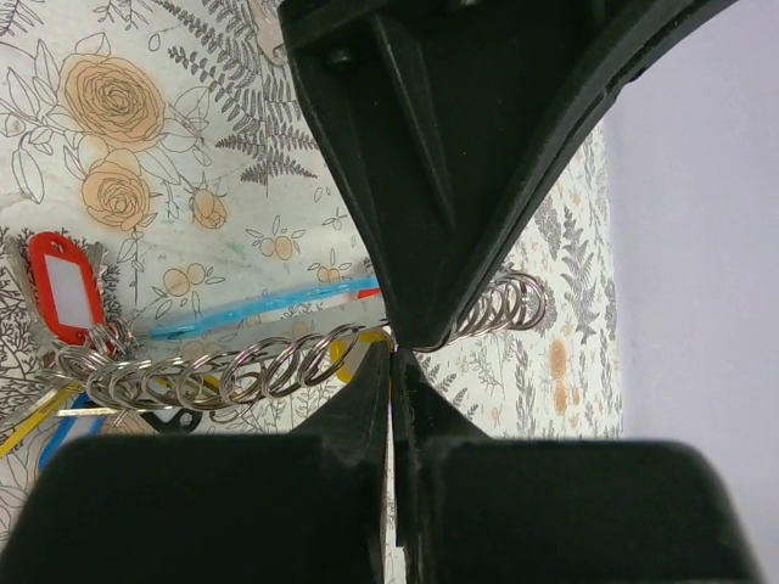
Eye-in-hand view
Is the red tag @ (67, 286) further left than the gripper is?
Yes.
